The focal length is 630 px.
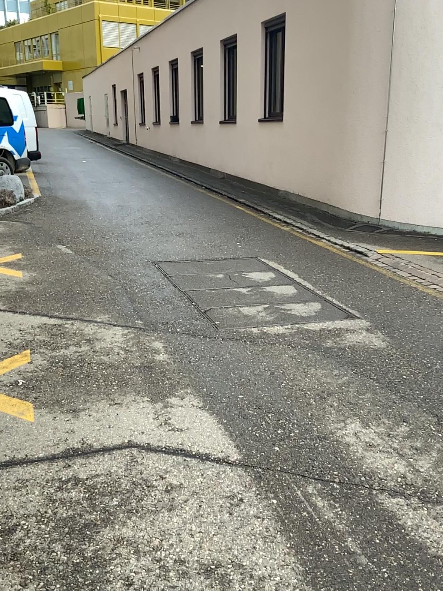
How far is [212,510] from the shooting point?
2485mm

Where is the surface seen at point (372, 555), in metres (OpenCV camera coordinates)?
(0.55, 0.94, 2.27)

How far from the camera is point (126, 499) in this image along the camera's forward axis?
2.54 metres

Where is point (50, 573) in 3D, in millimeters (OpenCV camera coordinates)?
(-583, 945, 2118)

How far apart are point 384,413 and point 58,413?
5.62ft

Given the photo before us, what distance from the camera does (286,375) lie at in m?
3.81

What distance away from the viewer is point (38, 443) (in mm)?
2945

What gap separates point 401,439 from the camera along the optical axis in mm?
3092

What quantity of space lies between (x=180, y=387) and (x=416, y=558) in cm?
168

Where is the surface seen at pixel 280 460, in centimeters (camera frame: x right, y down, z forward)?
(27, 76, 287)

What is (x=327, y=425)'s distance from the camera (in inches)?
126

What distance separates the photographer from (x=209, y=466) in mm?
2797

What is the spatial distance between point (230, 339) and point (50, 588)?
2.49 m

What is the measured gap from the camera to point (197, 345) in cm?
423

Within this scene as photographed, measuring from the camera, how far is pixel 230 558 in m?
2.22
